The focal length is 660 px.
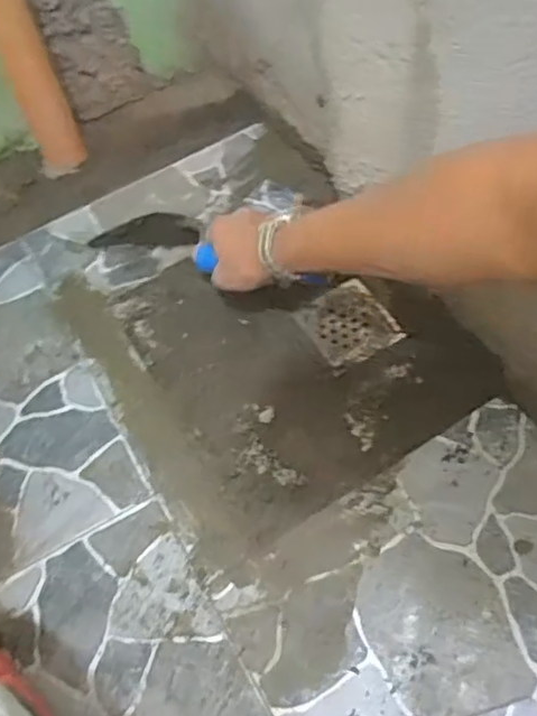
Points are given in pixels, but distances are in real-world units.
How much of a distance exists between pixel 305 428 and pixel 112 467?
0.192 metres

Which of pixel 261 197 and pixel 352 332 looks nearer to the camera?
pixel 352 332

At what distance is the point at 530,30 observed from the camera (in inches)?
16.41

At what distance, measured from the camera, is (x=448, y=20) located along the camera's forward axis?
481mm

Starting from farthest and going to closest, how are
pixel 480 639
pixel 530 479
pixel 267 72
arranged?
pixel 267 72 > pixel 530 479 > pixel 480 639

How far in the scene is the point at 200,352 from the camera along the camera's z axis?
0.713 m

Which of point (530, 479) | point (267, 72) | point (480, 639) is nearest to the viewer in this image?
point (480, 639)

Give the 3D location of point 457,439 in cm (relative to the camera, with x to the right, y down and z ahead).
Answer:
(17.8, 7.7, 61.9)

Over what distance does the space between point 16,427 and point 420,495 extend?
408mm

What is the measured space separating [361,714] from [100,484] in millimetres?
310

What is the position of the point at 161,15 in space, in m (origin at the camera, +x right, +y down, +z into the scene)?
(-0.136, -0.438, 0.861)

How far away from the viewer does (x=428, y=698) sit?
51.0 centimetres

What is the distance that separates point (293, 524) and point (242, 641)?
107 mm

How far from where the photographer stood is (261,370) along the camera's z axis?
699 mm

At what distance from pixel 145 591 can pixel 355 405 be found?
0.264 m

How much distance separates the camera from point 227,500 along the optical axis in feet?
2.036

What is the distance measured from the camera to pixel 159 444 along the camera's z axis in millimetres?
658

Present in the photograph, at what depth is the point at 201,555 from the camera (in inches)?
23.44

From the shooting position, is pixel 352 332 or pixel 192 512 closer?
pixel 192 512

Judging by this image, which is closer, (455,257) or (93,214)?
(455,257)

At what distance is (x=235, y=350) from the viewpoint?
71.5 cm

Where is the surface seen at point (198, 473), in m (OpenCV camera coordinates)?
(-0.067, 0.112, 0.639)

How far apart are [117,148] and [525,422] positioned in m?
0.644
